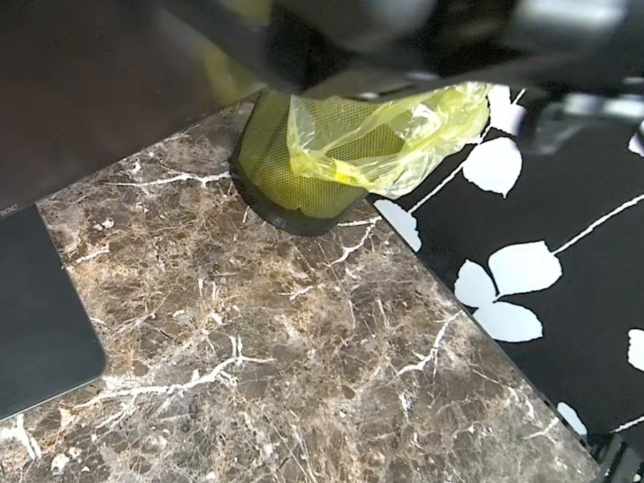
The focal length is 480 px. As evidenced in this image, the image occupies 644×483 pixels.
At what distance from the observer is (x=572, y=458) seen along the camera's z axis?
28.57 inches

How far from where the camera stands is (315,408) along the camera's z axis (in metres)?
0.532

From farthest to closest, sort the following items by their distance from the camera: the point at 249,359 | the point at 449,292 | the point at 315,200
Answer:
the point at 449,292 > the point at 315,200 > the point at 249,359

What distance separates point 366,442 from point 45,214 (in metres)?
0.419

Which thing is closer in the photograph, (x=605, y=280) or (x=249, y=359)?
(x=249, y=359)

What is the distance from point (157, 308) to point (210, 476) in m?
0.166

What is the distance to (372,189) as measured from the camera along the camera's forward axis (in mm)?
557

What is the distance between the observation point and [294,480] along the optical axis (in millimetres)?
468

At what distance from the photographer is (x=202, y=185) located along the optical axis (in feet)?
2.112

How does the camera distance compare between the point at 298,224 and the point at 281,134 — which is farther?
the point at 298,224

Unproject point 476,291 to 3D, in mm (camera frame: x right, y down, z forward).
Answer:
(229, 74, 867)

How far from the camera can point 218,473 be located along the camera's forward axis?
42.4 cm

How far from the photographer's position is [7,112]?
20.5cm

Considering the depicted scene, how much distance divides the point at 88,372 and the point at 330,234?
422 millimetres

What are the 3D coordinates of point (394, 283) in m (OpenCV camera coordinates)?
(0.093, 0.057, 0.746)

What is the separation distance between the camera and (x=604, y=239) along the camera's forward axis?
2.493 ft

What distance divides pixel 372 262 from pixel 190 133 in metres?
0.321

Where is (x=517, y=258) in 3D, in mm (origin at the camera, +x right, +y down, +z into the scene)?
(270, 24, 823)

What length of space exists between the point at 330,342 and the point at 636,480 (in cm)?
45.1

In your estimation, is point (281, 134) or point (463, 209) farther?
point (463, 209)

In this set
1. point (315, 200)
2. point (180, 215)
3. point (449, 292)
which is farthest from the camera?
point (449, 292)

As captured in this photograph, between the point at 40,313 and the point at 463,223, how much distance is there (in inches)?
26.00

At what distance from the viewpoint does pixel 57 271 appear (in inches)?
16.74
